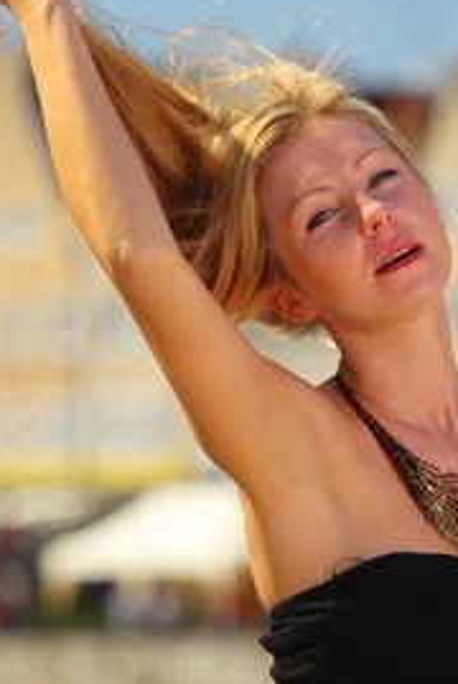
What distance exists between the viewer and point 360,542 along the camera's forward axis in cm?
451

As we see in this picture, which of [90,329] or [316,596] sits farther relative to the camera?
[90,329]

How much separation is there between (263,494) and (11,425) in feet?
234

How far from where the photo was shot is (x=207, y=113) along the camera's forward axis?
482 cm

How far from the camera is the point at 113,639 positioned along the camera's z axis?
206 feet

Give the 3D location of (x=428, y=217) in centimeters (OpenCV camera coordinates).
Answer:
(21, -13, 471)

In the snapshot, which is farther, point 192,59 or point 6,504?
point 6,504

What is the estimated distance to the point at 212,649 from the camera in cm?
6165

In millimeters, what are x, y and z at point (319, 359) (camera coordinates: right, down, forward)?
(1303, 257, 66091)

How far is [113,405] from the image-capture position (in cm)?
7438

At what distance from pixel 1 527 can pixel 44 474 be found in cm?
443

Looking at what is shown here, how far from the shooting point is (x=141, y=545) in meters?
64.9

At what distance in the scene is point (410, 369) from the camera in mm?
4703

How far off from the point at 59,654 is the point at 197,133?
58100 millimetres

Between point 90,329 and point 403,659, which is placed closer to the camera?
point 403,659

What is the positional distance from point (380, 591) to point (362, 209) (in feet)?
1.48

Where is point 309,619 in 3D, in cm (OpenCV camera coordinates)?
(8, 27, 445)

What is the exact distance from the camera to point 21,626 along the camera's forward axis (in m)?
64.1

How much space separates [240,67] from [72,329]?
70.4 metres

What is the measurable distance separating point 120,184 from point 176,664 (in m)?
57.2

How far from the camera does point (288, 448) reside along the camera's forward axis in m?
4.51
